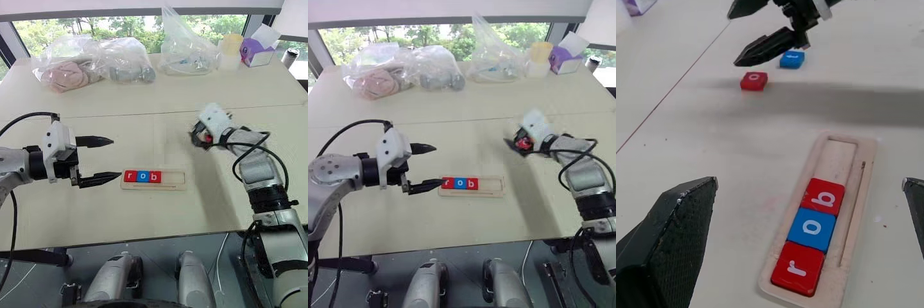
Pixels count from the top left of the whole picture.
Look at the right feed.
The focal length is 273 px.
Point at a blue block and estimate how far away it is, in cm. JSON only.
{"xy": [792, 59], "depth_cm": 37.6}
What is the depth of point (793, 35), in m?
0.286
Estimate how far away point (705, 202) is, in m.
0.091
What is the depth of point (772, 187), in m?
0.246
